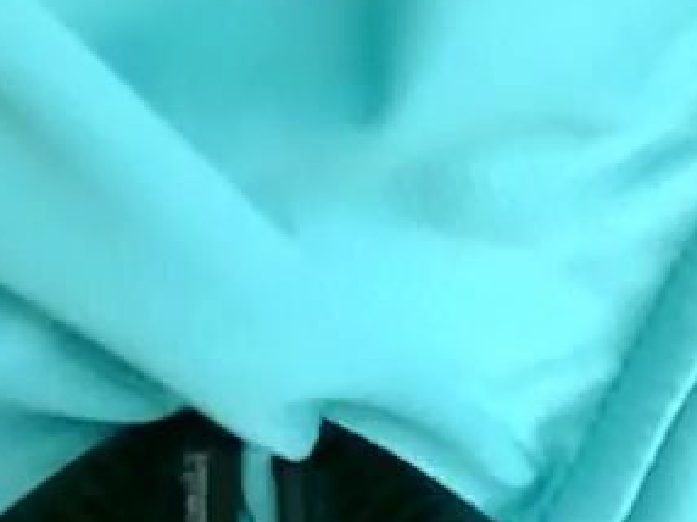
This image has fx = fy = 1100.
What's the camera's distance to point (530,435) in centimetres?
roughly 13.4 centimeters

Could you estimate how far point (137,359) is from the camera in centimetres?
roughly 11.3 centimeters

the depth at point (603,308) in centimetres?
roughly 13.3 centimeters

Depth of point (605,357) from the viewer in centimetres?
roughly 13.5 centimeters

Tell me the distance from the viewpoint to point (456,96). Answer in centimetres.
roughly 11.3 centimeters

distance point (137,359) and point (279,291)
Answer in centimetres.
roughly 1.6 centimeters

Guess how far point (279,291) is from the lens. Answer in centimetres.
roughly 11.5 centimeters

How far off is point (169,162) from whoever took this picture in centimetres?
roughly 10.8 centimeters

